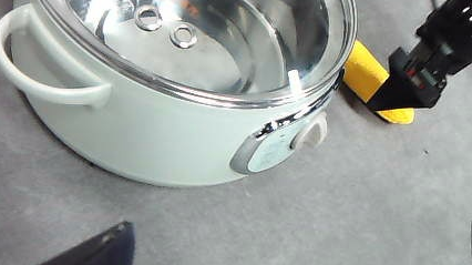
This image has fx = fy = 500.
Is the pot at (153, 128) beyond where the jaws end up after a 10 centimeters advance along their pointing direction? Yes
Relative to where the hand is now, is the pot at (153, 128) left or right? Left
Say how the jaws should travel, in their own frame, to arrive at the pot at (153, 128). Left: 9.7 centimeters, down: 3.8 centimeters, forward: 18.9 centimeters
